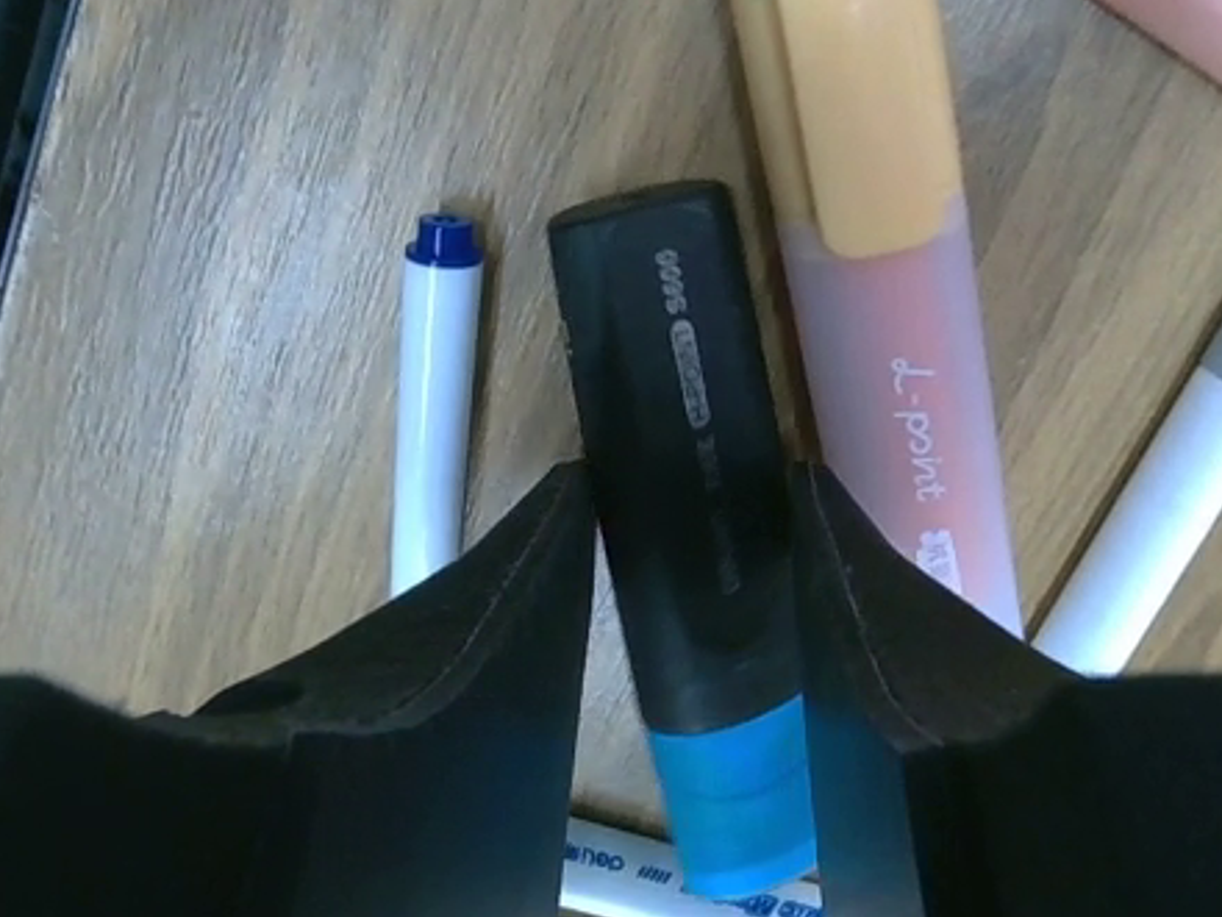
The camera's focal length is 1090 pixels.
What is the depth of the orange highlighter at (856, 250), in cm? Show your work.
True size ≈ 2.3 cm
Edge pixels: (785, 261), (970, 235)
Size in the image = √((970 - 785)² + (261 - 235)²) = 187 px
Distance = focal length · true size / size in the image = 1090 · 2.3 / 187 = 13.4 cm
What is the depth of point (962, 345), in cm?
14.0
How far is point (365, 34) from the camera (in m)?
0.134
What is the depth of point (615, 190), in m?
0.142
